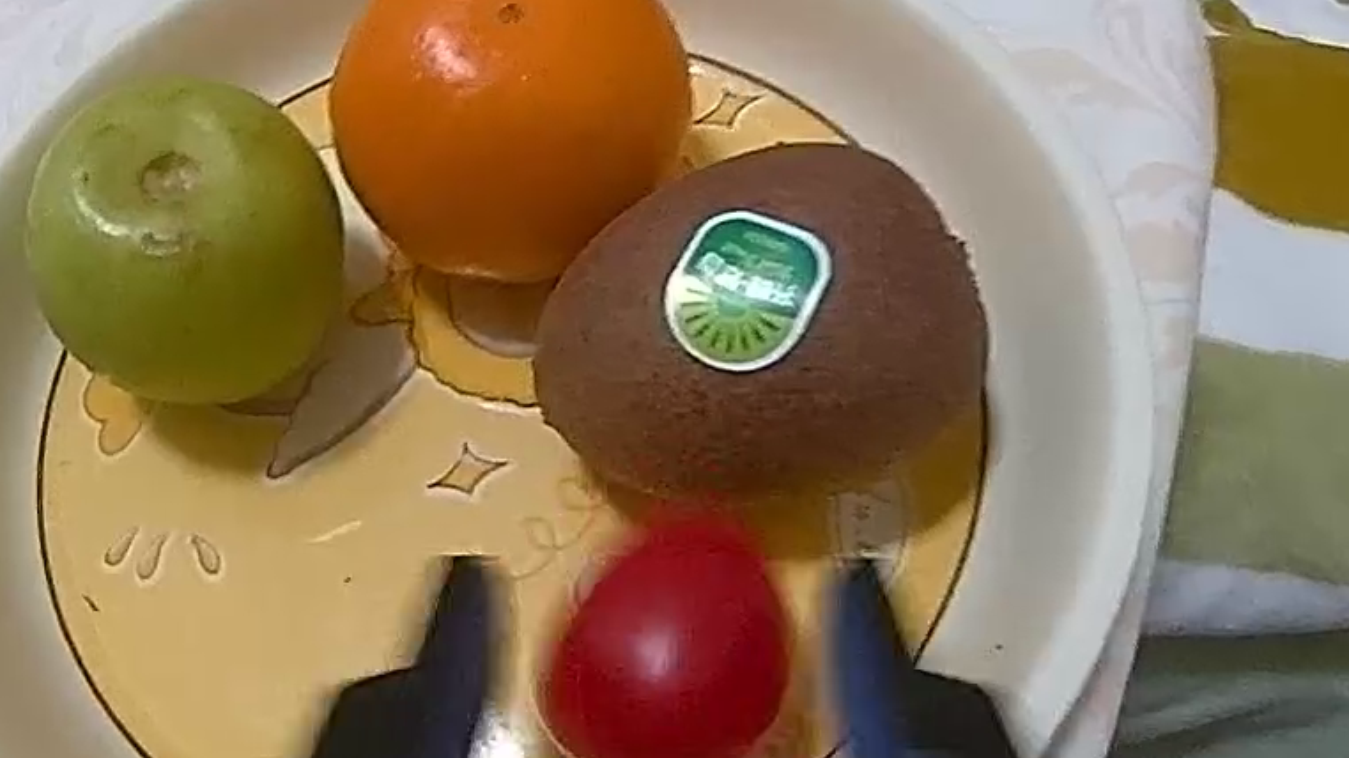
Query: What's the brown fuzzy kiwi at (882,369)'s width? Reply in plain English.
Result: Something like 6.1 centimetres.
Query: What depth does the camera see the plate at (135,601) at? Reply in plain English.
Result: I'd say 15.7 centimetres.
Query: What is the true 3D distance from the brown fuzzy kiwi at (882,369) to the red cherry tomato at (666,680)? Reply in plain English.
Result: Just about 4.7 centimetres.
